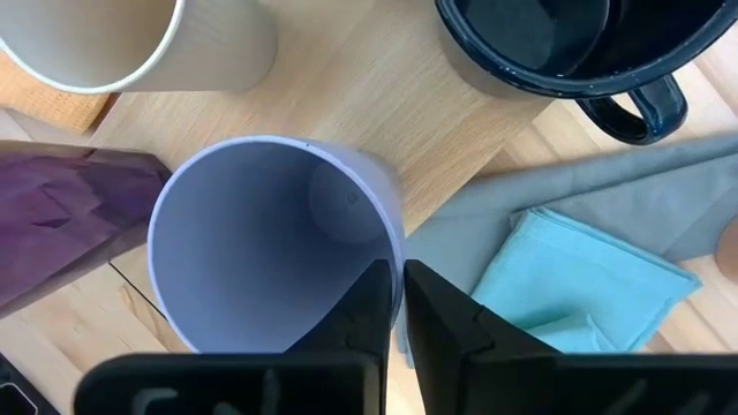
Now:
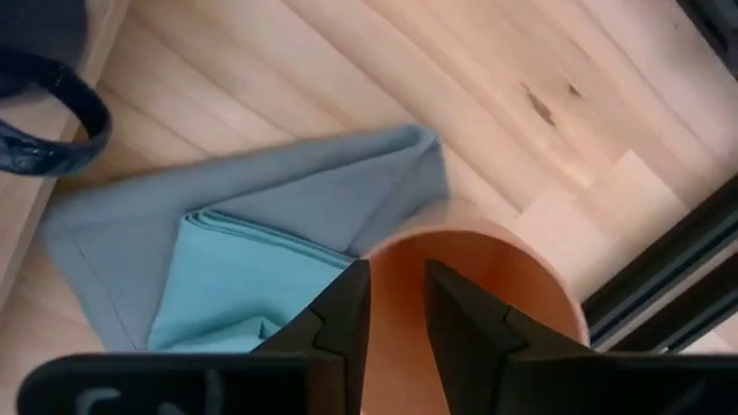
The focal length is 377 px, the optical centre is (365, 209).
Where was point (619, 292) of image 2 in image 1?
out of view
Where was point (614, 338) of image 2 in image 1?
out of view
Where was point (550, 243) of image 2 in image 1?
out of view
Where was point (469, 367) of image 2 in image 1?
on the gripper
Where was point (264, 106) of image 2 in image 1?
hidden
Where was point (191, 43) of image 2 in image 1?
hidden
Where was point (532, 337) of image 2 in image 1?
on the gripper
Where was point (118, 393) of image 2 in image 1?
on the gripper
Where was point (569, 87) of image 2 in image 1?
out of view
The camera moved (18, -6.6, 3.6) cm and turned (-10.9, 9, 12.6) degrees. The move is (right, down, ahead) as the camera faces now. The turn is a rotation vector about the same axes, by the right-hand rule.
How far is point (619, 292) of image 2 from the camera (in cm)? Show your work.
Match in image 1: out of view, so can't triangulate
Depth ≈ 26.3 cm
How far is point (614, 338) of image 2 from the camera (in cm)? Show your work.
Match in image 1: out of view, so can't triangulate
Depth ≈ 28.9 cm
